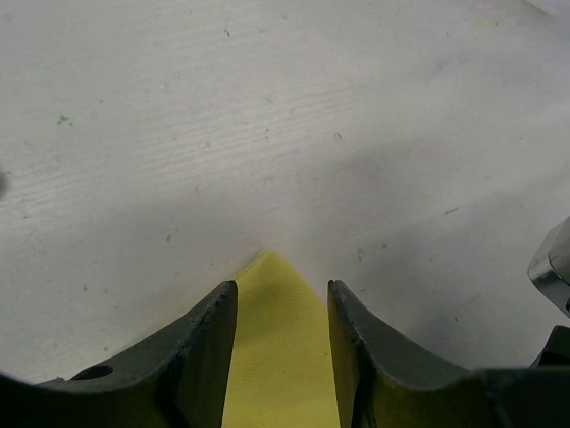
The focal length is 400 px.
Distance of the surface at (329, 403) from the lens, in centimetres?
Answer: 22.0 cm
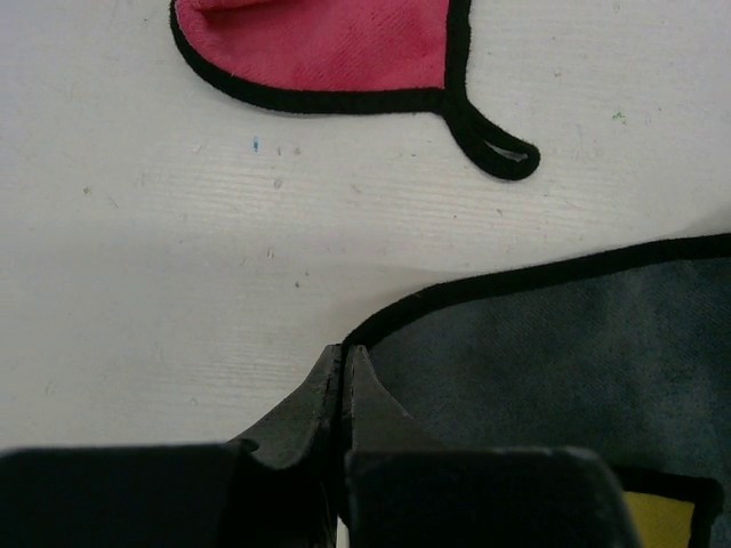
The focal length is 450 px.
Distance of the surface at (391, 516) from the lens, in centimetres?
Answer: 3.1 cm
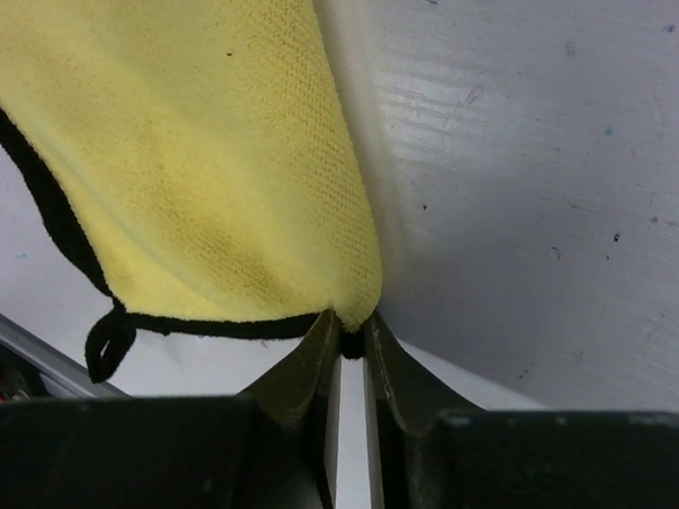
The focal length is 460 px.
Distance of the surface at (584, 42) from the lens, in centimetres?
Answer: 8.8 cm
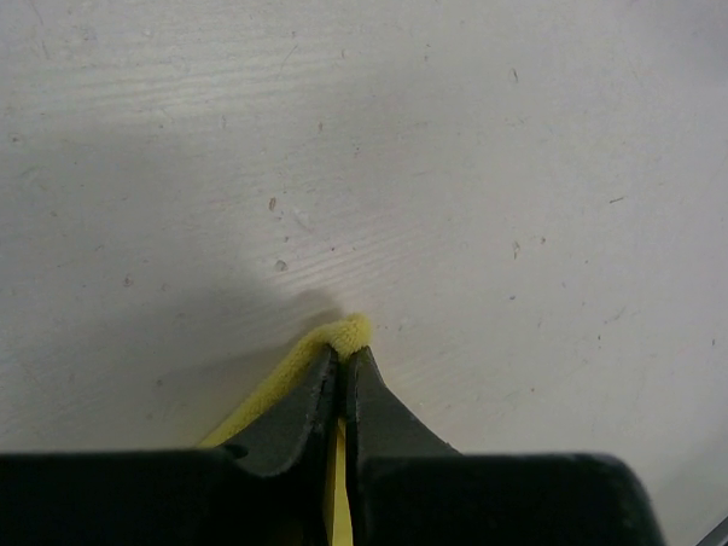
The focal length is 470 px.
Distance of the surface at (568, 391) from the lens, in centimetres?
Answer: 22.4 cm
